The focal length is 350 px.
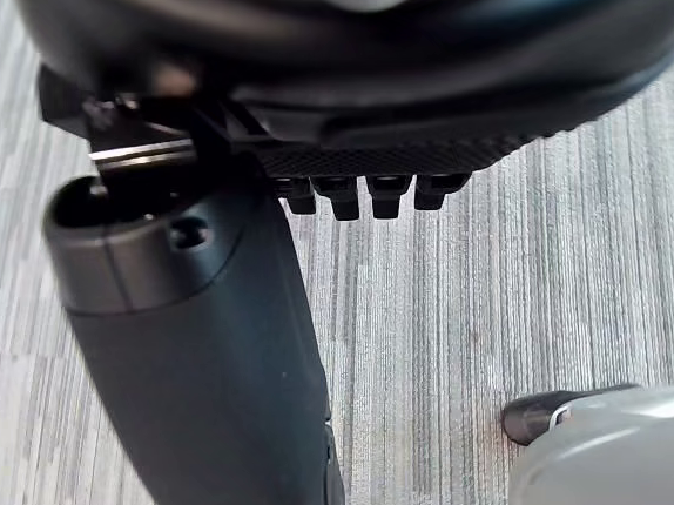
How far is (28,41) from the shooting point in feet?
4.212

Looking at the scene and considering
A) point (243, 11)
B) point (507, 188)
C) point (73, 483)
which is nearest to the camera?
point (243, 11)

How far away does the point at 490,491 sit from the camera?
512mm

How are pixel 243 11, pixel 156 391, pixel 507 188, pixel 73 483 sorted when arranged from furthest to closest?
1. pixel 73 483
2. pixel 507 188
3. pixel 156 391
4. pixel 243 11

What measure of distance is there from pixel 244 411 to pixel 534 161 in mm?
658

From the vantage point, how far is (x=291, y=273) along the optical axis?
7.4 centimetres

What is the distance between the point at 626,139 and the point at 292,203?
66.3 cm

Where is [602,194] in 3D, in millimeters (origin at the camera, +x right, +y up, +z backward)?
(419, 91, -548)

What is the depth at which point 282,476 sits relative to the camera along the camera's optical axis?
7.5cm

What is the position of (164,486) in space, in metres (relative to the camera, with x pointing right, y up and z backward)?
(-0.034, -0.047, -0.070)

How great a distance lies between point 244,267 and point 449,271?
1.921 feet

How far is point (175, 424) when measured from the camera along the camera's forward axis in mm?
63

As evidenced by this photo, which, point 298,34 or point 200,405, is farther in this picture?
point 200,405

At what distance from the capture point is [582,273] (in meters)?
0.535

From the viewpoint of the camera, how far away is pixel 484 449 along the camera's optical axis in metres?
0.527

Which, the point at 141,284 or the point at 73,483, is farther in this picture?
the point at 73,483

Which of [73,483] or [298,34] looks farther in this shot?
[73,483]

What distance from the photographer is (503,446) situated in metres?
0.518

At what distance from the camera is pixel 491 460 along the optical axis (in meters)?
0.520

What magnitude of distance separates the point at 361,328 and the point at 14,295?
3.354ft

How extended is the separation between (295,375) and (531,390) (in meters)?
0.579

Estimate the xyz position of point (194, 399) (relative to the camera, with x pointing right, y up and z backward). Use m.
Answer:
(-0.024, -0.025, -0.060)

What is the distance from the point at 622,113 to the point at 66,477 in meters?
1.327
